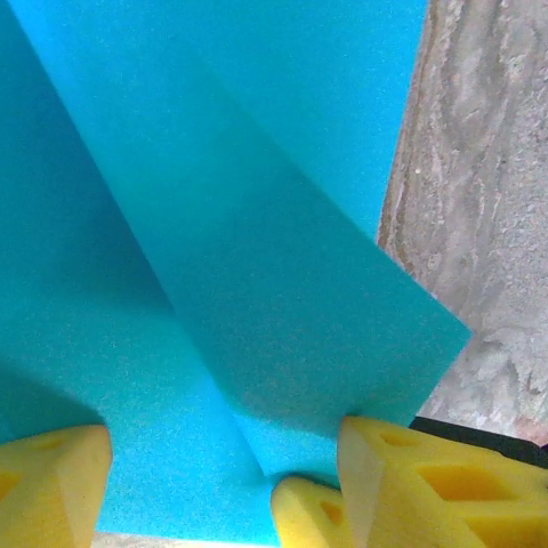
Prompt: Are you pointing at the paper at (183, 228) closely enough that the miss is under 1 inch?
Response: No

